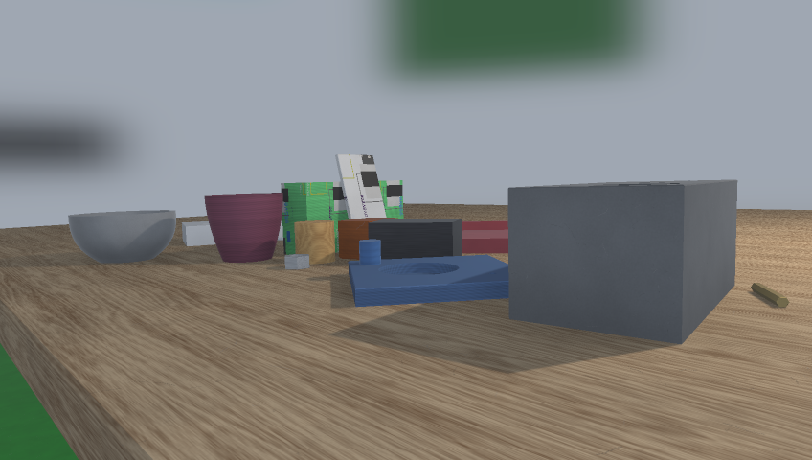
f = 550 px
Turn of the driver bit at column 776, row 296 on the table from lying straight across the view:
74°
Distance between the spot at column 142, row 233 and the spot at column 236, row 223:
9 cm
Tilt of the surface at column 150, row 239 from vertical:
23°
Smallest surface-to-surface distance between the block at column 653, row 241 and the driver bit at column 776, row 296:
1 cm
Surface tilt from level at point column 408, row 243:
90°
